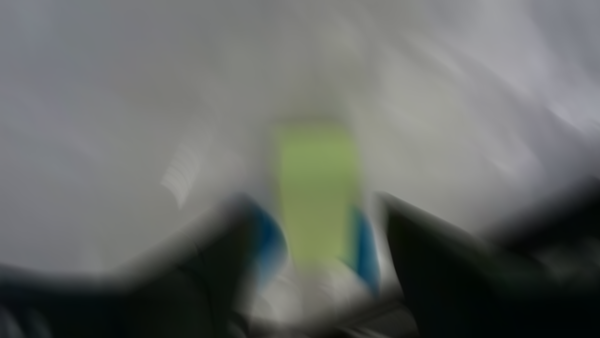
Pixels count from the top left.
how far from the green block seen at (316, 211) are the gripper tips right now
0.8 centimetres
